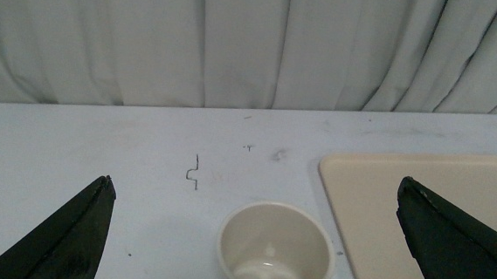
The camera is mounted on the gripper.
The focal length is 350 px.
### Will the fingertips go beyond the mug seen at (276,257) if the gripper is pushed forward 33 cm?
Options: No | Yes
Yes

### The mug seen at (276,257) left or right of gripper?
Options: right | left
right

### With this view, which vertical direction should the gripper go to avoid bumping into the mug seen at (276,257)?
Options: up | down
up

